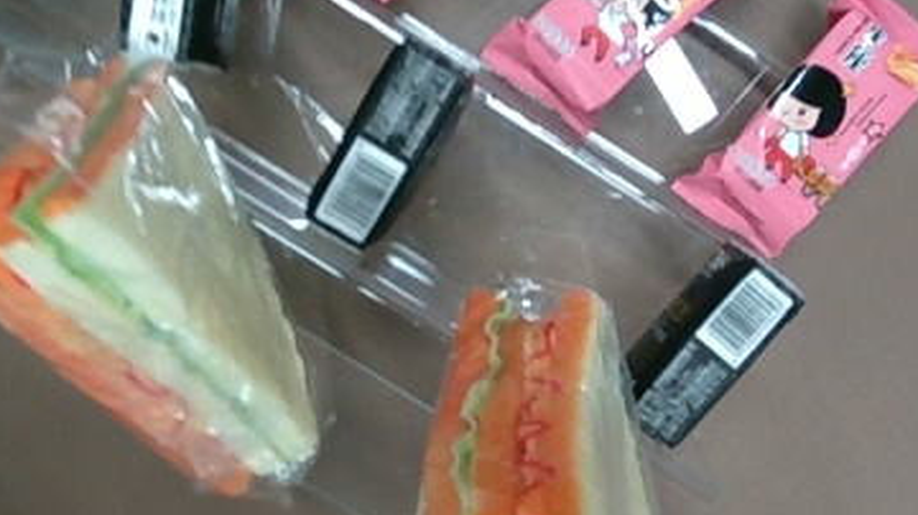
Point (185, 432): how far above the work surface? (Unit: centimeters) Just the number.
19.1
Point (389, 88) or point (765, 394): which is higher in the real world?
point (389, 88)
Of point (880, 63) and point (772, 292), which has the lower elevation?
point (880, 63)
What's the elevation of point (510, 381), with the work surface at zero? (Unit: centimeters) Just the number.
19.9
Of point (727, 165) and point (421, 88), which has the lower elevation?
point (727, 165)
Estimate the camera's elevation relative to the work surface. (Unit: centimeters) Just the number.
48.5
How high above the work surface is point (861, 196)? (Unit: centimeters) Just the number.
0.0
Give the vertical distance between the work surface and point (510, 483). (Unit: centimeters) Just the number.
24.0
